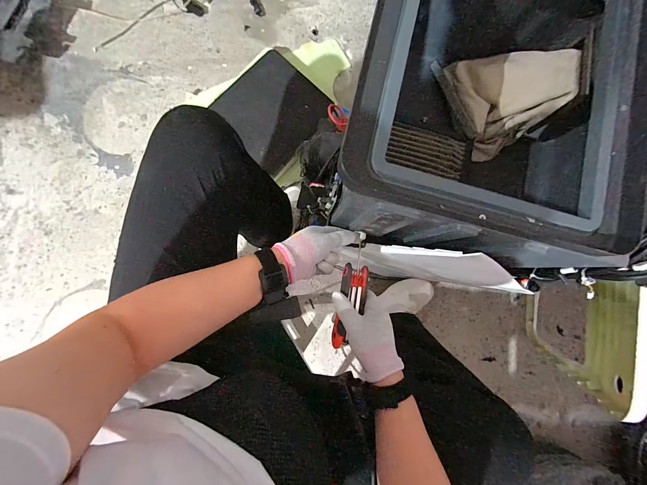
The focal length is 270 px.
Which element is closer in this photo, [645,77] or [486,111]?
[645,77]

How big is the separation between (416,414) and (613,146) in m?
0.406

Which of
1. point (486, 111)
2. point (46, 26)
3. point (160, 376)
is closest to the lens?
point (160, 376)

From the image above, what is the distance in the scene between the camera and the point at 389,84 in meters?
0.304

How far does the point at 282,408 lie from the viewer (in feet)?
1.274

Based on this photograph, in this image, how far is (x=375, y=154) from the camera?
29.5 centimetres

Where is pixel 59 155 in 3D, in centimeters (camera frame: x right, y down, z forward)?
(-80.7, -26.5, 83.3)

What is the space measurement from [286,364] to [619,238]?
17.60 inches

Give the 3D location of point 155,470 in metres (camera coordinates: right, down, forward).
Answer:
(-0.109, 0.148, 0.177)

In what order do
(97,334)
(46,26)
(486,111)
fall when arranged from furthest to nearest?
(46,26) → (486,111) → (97,334)

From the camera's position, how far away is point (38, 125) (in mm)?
836

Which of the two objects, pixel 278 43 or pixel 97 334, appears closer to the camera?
pixel 97 334

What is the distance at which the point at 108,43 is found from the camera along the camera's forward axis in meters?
0.884

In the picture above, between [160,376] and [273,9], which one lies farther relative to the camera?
[273,9]

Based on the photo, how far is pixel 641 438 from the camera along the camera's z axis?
0.812 meters

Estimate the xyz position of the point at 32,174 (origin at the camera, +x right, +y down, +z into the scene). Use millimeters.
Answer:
(-879, -205, 824)

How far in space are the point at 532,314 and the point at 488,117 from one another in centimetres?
76.3

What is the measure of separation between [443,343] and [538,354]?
33.0cm

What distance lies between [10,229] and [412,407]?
1155 mm

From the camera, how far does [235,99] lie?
2.772ft

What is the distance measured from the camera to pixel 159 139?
1.263ft

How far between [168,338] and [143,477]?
16.1 cm

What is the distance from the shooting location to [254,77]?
85.3cm
